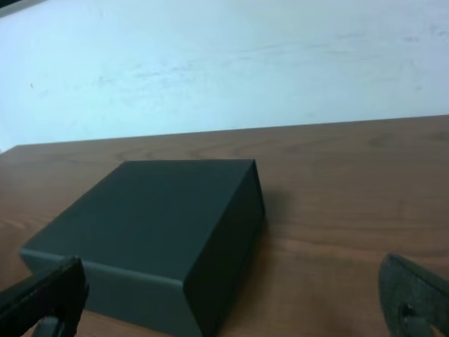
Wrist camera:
sideways move to the box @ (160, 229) (cm) = left: 6.3
TCP to the box along tool axis (cm) = 16.0
